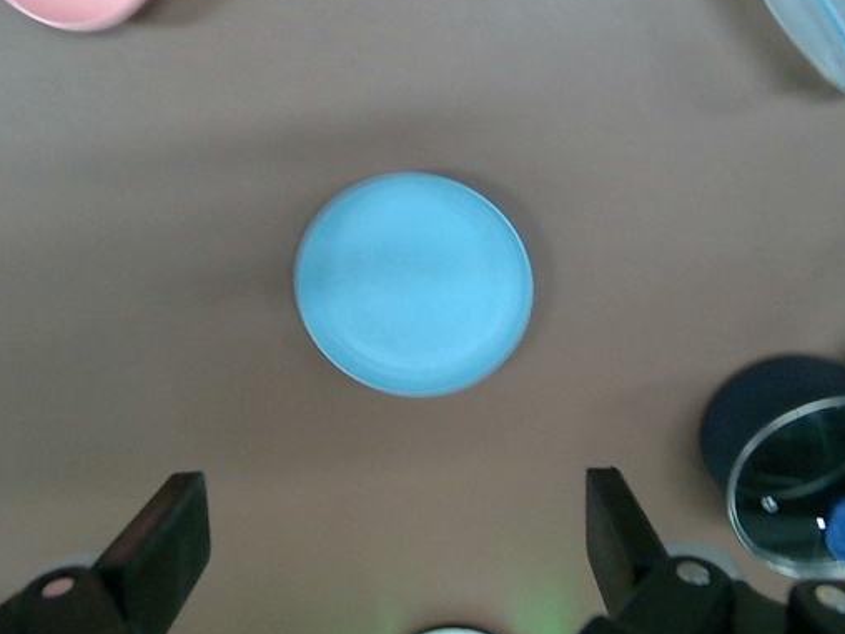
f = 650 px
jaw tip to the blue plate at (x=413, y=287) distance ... 0.41 m
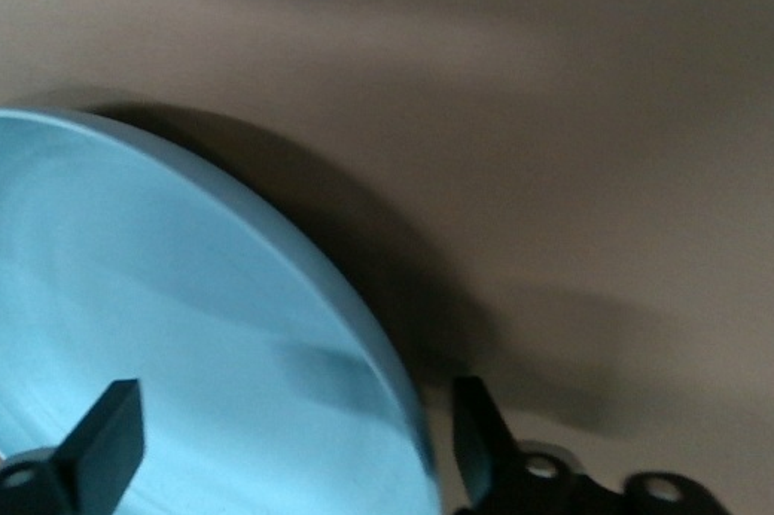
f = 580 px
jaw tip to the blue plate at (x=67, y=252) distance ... 0.09 m
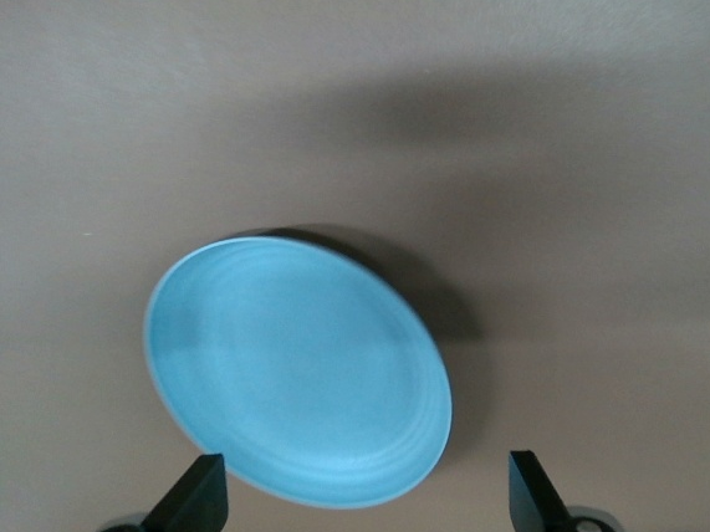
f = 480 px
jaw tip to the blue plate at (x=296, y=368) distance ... 0.17 m
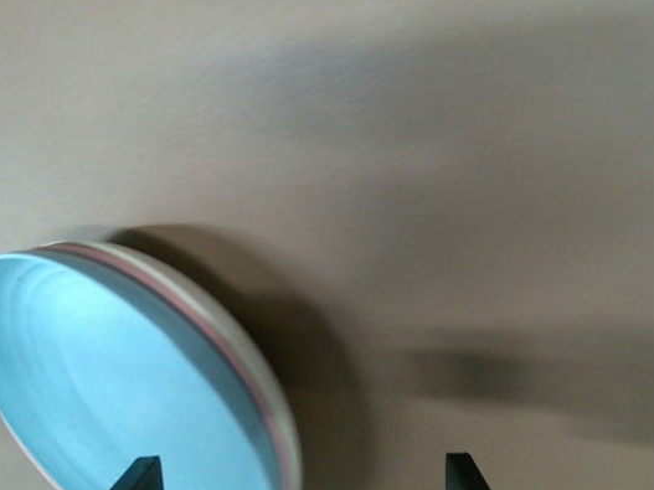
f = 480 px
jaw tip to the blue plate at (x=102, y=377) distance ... 0.17 m
